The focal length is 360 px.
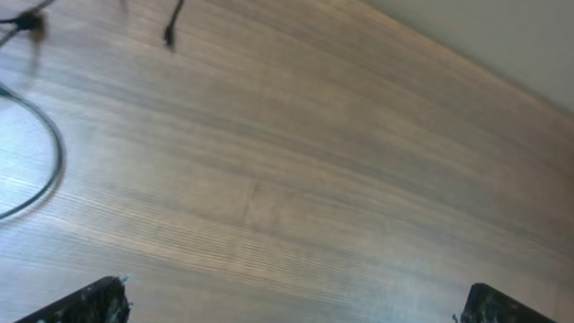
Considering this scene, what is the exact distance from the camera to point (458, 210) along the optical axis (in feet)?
1.536

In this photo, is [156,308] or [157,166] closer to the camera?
[156,308]

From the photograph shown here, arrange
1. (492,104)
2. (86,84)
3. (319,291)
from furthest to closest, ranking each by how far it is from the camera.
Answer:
(492,104)
(319,291)
(86,84)

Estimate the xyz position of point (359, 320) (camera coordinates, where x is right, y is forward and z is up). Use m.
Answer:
(0.082, 0.391, -0.179)

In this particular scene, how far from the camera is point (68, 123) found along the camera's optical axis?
0.338 metres

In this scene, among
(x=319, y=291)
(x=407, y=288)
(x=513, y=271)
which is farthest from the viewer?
(x=513, y=271)

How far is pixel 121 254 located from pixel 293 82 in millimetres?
258

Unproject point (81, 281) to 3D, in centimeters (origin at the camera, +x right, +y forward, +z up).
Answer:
(-18.1, 31.5, -10.6)

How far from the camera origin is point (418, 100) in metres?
0.483

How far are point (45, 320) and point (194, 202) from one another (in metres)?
0.296

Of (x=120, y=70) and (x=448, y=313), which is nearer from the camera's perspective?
(x=120, y=70)

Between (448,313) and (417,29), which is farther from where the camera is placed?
(417,29)

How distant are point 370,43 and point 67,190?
389 millimetres

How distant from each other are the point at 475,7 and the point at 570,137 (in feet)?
1.015

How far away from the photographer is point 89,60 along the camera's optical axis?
356 millimetres

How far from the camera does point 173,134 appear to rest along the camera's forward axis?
1.205ft

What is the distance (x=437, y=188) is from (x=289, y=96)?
0.230m

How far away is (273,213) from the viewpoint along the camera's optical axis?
38.4 centimetres

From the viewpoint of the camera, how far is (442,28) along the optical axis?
1.628 feet

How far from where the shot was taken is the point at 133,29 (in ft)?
1.234

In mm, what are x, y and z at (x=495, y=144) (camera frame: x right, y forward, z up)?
(309, 515, 25)

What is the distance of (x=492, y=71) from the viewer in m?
0.542

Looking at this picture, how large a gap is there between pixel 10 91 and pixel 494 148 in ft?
1.922
